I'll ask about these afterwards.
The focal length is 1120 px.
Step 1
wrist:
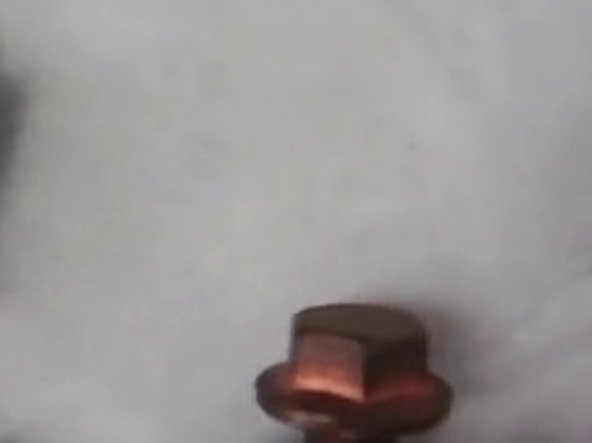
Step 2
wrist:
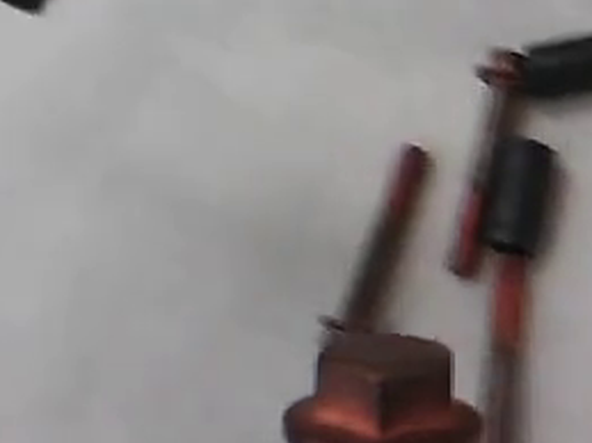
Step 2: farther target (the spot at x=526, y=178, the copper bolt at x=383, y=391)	the spot at x=526, y=178
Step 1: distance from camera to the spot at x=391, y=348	11 cm
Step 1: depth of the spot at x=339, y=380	11 cm
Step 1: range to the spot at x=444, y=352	12 cm
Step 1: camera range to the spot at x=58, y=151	14 cm
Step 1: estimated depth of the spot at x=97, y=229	14 cm
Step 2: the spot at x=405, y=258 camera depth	37 cm
